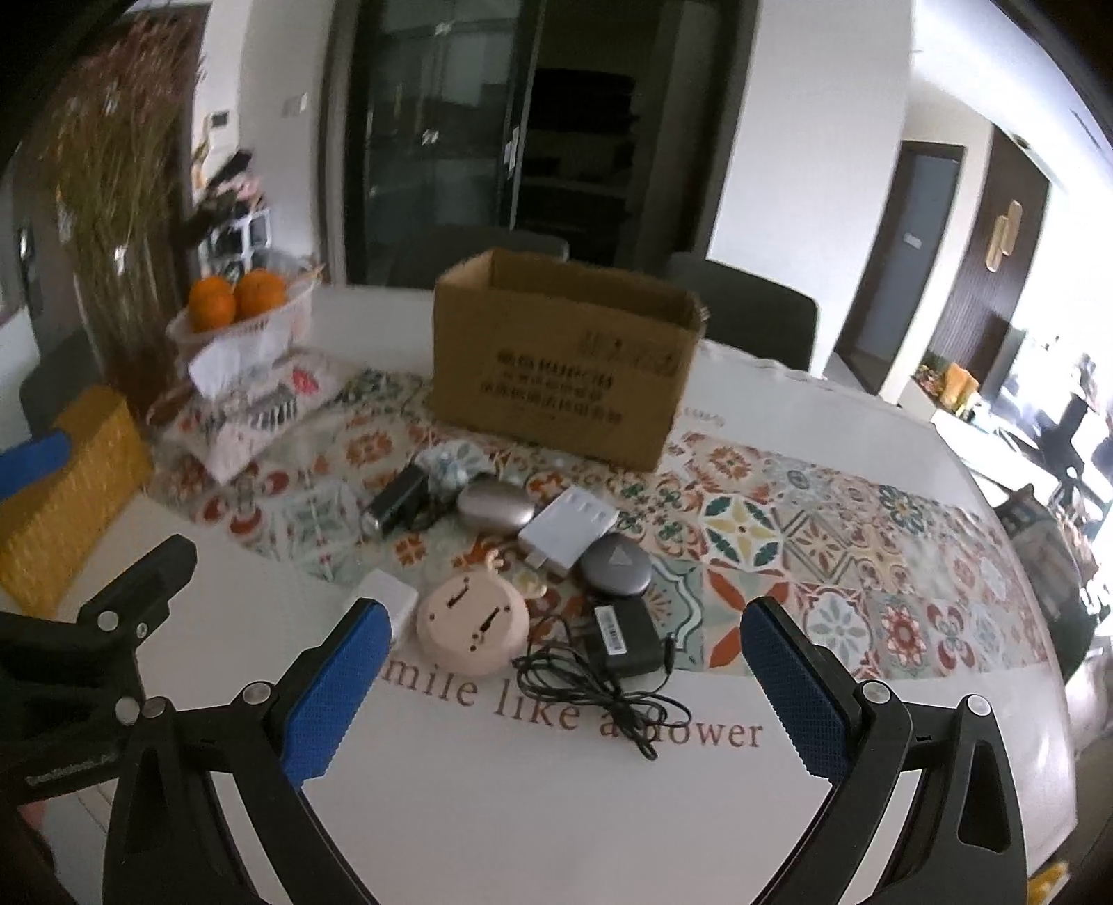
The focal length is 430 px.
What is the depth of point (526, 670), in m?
0.260
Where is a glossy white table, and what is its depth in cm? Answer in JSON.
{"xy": [557, 801], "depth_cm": 19.9}
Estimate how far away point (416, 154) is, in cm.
126.5
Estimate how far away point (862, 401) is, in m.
0.661
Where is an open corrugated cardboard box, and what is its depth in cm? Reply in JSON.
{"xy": [564, 363], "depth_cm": 35.3}
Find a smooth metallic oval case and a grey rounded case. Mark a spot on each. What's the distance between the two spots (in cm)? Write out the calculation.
Smooth metallic oval case: at (496, 509), depth: about 33.0 cm
Grey rounded case: at (618, 566), depth: about 30.0 cm
Gap in the image plane: about 9.9 cm
Depth gap = 33.0 - 30.0 = 3.0 cm
Total distance = sqrt(gap in the image plane^2 + depth gap^2) = sqrt(9.9^2 + 3.0^2) = 10.3 cm
